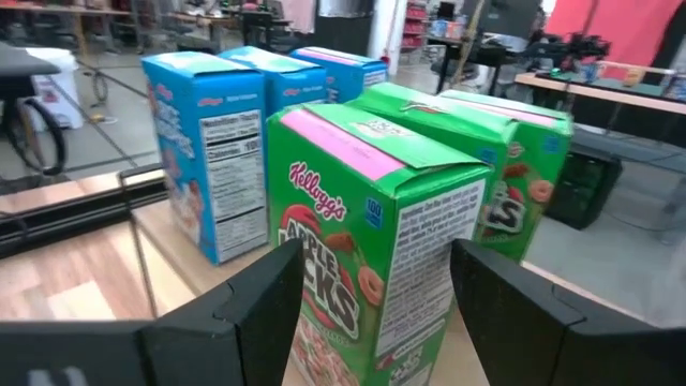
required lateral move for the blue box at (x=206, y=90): Left
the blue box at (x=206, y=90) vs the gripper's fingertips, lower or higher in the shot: Higher
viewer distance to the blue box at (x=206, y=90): 18cm
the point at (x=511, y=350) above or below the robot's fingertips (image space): Below
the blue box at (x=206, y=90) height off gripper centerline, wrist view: Up 4cm
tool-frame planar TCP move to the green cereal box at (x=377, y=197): Left 0cm and up 2cm
